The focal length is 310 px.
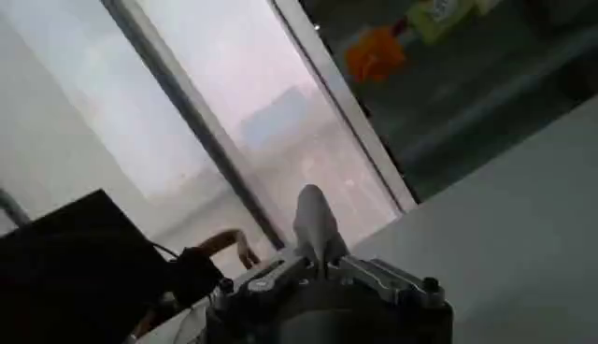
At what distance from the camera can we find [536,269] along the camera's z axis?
0.341 meters

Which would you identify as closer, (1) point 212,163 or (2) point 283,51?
(2) point 283,51

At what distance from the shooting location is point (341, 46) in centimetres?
144.0

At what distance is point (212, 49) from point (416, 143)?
3.787ft

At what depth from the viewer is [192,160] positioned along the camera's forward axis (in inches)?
69.90

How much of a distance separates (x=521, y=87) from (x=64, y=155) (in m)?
2.253

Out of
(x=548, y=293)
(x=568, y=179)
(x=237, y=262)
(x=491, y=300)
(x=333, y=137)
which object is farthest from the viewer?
(x=237, y=262)

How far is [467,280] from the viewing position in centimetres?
38.5

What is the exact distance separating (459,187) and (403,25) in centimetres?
74.7

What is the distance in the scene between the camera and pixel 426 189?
59.07 inches

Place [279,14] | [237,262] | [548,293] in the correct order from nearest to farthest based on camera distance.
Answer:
1. [548,293]
2. [279,14]
3. [237,262]

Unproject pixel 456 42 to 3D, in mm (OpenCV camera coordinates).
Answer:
(718, -612, 1404)

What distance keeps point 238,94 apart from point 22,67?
116.7 centimetres

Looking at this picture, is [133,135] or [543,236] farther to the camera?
[133,135]

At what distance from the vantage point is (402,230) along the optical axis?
0.576 meters

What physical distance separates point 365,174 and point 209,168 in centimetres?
89.3

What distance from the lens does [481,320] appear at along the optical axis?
0.329 metres

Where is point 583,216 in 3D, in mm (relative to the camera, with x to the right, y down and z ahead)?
(341, 49, 368)

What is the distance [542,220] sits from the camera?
399 mm

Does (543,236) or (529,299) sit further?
(543,236)

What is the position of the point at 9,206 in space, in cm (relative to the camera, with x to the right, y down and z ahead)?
(-171.8, 17.9, 181.3)

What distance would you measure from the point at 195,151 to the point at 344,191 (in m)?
0.879

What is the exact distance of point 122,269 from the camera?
72.9 cm
